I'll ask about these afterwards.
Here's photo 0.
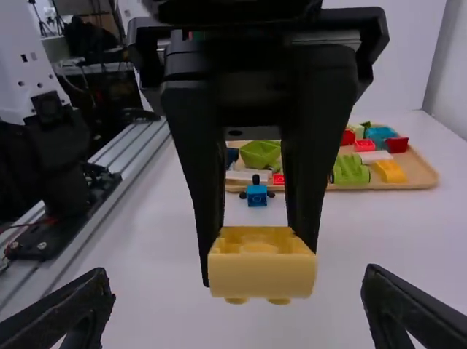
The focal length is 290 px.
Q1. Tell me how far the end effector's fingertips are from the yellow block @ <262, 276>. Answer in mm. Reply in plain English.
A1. I estimate 15 mm.

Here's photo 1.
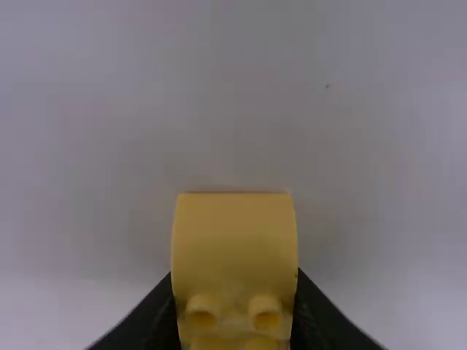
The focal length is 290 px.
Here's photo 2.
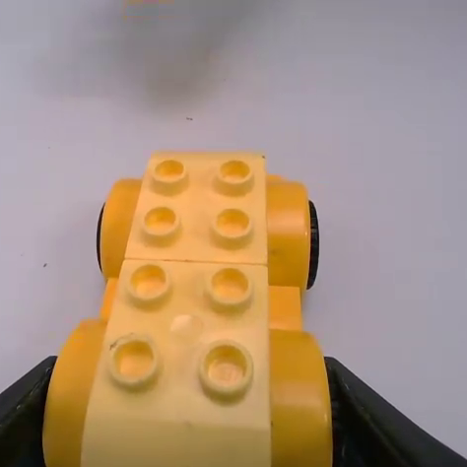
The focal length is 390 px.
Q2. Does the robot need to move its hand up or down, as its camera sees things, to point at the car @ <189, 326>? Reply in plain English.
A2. Camera frame says up.

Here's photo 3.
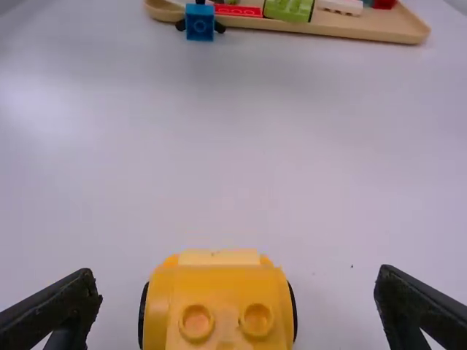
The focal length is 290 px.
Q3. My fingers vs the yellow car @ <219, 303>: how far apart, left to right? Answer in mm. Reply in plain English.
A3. Close to 5 mm left.

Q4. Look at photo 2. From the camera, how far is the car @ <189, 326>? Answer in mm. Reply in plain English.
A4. Close to 74 mm.

